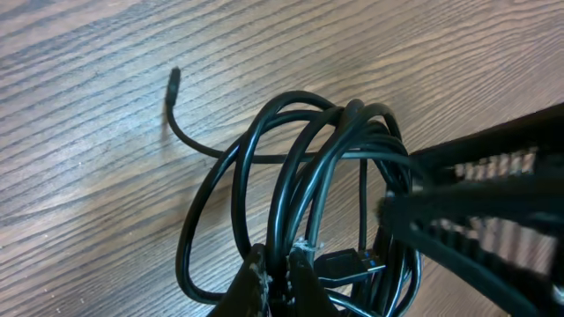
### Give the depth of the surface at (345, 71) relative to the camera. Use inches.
~10.7in.

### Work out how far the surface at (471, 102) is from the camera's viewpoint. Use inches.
~13.7in.

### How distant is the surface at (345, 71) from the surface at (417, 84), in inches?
~3.7in.

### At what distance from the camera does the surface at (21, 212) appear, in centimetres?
~17.2cm.

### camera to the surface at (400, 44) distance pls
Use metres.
~0.303m.

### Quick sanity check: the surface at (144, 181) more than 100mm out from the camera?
Yes.

